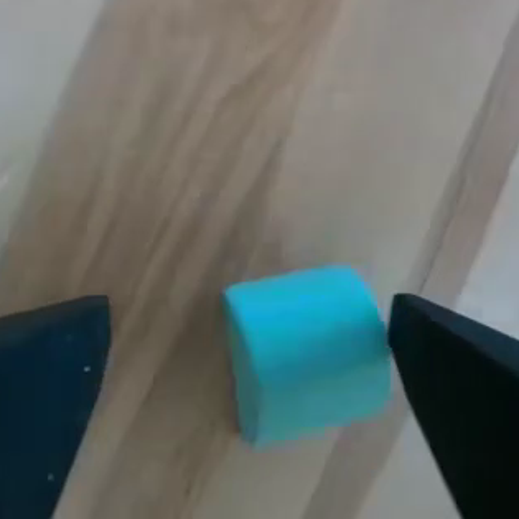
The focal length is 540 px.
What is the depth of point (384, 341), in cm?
11.0
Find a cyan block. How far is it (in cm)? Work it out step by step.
Location: (307, 350)
Opposite edges: (293, 273), (322, 432)
Span in the image = sqrt((322 - 293)^2 + (432 - 273)^2) = 162 px
Physical span: about 3.4 cm
Distance from the camera = focal length * physical span / span in the image = 540 * 3.4 / 162 = 11.3 cm
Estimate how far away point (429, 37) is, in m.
0.13
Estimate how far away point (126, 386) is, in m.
0.12
